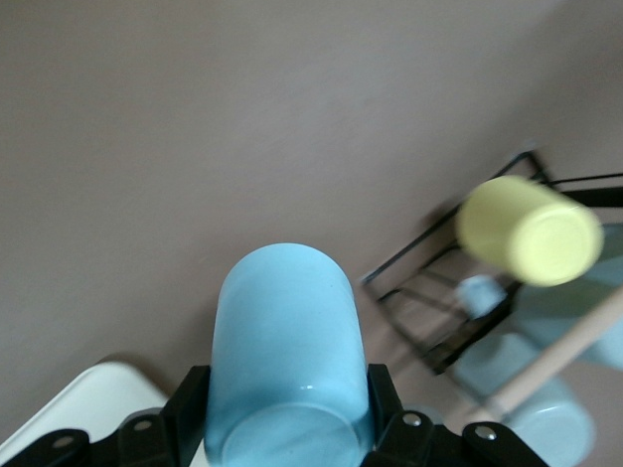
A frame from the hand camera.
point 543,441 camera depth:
27.7 cm
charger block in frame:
NO
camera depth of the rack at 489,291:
33.0 cm
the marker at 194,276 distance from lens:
Not in view
